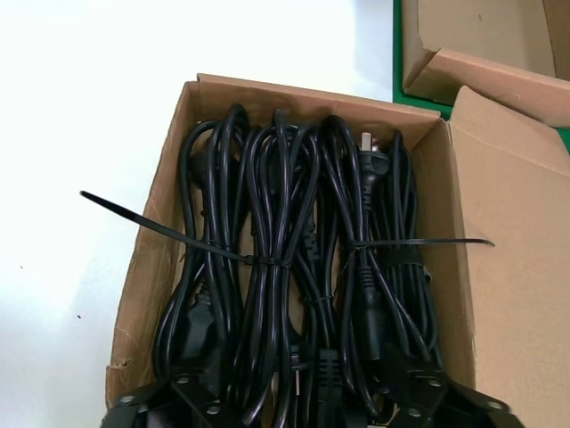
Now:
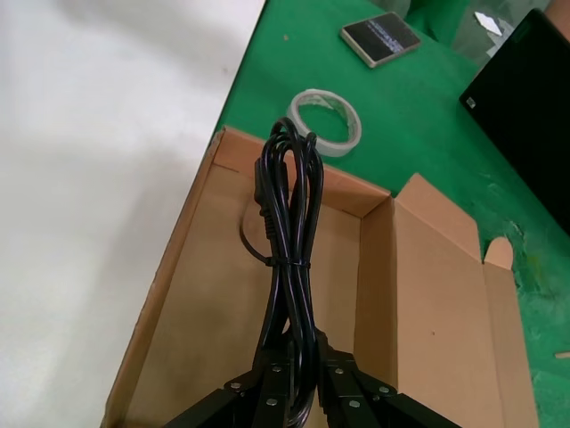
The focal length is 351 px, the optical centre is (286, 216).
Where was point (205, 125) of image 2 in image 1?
out of view
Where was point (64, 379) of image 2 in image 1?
[360, 62]
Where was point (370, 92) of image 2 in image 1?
out of view
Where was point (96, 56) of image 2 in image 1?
out of view
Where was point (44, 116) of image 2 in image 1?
out of view
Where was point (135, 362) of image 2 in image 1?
[402, 50]
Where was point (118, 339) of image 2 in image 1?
[383, 42]
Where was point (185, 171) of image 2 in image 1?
out of view
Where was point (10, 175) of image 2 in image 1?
out of view
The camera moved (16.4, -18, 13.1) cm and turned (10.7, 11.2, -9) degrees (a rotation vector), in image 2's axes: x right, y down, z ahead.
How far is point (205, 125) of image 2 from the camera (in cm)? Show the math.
Same point in image 1: out of view, so can't triangulate
Depth by eye ≈ 35.9 cm
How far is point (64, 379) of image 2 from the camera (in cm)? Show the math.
Same point in image 1: (360, 62)
Lens distortion: small
With the camera's turn undone = (360, 62) rotated by (-10.7, -11.2, 9) degrees = (304, 145)
Disparity in x = 304 - 64 = 240 px
Pixels from centre = 304 - 286 = 18 px
Depth = (focal length × move right - pixels from centre × move ahead) / disparity = (351 × 16.4 - 18 × 13.1) / 240 = (5756.4 - 235.8) / 240 = 5520.6 / 240 = 23.0 cm
